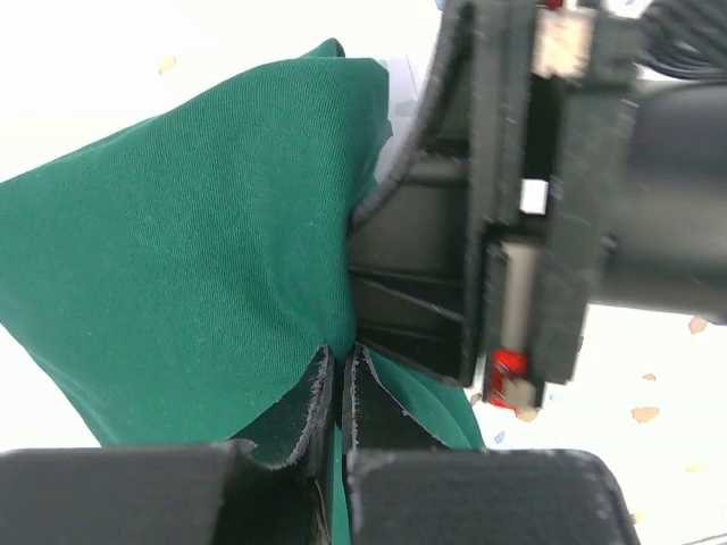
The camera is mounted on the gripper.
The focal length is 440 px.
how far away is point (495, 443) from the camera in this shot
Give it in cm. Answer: 27.8 centimetres
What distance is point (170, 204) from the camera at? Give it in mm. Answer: 148 millimetres
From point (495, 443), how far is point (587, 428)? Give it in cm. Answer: 5.9 centimetres
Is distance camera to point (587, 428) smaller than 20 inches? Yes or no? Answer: yes
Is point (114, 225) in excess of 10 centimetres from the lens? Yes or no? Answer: yes
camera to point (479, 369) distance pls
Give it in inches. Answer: 4.8 inches
